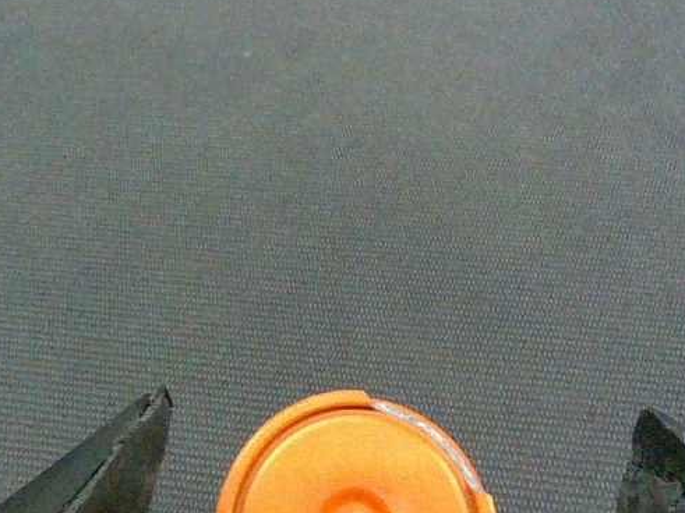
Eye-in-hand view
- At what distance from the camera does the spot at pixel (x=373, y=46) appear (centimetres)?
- Around 27.7 cm
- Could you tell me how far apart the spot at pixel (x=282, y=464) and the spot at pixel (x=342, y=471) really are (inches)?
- Around 0.4 in
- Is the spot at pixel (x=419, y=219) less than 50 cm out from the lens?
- Yes
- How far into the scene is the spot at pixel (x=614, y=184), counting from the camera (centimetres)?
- Around 22.8 cm
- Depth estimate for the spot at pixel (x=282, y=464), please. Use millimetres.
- Around 94 mm
